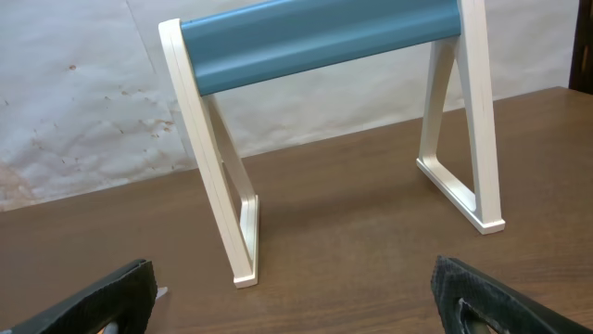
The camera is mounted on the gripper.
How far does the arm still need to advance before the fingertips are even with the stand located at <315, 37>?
0.243 metres in the pointing direction.
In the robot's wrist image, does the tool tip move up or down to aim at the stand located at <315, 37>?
Go up.
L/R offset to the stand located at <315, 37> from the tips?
It comes to 0.015 metres right.
